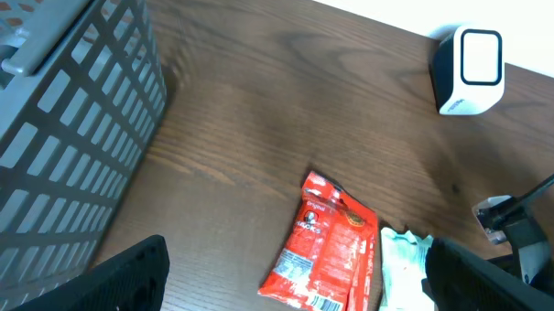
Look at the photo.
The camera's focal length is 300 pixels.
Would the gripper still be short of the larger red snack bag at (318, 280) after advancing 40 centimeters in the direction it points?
Nope.
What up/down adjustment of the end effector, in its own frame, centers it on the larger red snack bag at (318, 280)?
23.2 centimeters down.
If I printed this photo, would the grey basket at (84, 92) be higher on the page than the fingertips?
Yep.
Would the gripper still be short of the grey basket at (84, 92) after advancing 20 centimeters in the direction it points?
Nope.
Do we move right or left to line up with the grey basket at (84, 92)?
left
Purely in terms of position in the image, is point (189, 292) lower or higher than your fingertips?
Lower.
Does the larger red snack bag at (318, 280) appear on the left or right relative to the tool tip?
right
